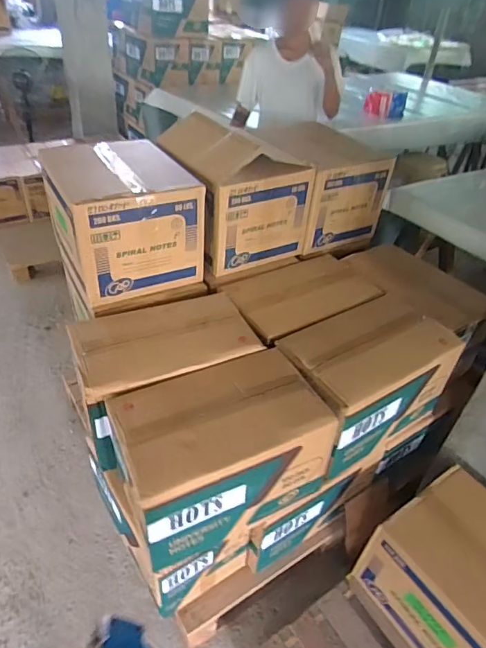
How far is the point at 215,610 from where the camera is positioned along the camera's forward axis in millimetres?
1406

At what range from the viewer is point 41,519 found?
1.746 metres

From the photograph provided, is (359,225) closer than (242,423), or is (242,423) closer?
(242,423)

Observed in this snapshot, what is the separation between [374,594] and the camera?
1435mm

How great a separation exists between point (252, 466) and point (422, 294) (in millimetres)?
901

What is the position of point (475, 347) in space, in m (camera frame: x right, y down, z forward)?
(0.957, 0.097, 1.867)

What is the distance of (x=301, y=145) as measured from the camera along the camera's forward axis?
88.13 inches

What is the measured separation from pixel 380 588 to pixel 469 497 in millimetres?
394

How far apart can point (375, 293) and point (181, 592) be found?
1107 millimetres

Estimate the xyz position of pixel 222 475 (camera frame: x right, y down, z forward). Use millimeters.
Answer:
(-44, 329, 976)

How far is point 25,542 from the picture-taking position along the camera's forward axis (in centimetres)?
166.1

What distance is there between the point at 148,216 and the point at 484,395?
1.146 m

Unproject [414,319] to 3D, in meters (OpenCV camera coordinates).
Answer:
(0.539, -0.013, 1.424)

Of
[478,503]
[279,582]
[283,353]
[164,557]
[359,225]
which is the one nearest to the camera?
[164,557]

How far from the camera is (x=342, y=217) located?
1752mm

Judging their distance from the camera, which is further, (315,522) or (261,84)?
(261,84)

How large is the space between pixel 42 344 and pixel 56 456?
0.861 meters

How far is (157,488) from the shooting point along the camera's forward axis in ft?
3.036

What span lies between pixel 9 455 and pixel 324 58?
242.8cm

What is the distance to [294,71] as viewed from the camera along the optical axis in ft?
7.728

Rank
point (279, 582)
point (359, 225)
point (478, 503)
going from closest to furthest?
point (478, 503) < point (279, 582) < point (359, 225)

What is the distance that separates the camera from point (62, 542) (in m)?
1.668

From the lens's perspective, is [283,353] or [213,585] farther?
[213,585]
